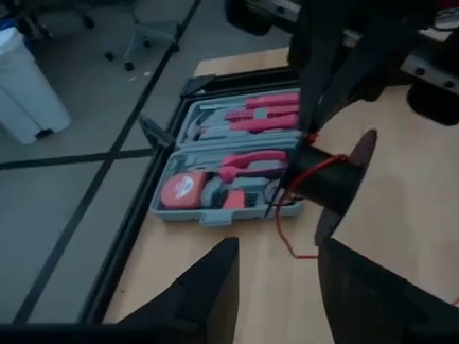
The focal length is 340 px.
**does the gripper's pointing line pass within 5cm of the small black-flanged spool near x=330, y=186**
Yep.

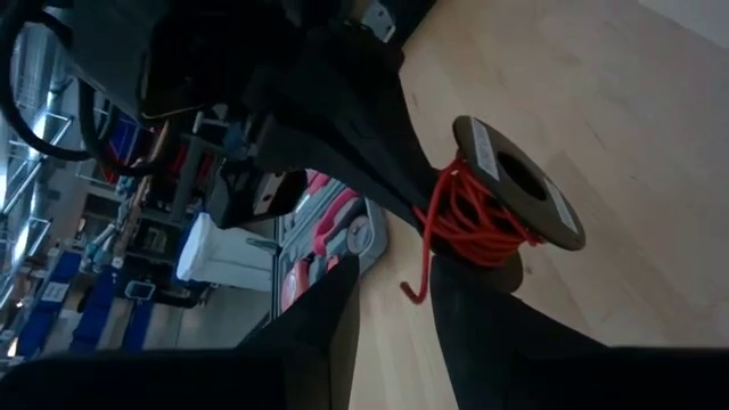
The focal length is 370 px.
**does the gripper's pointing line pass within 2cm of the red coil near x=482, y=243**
Nope.

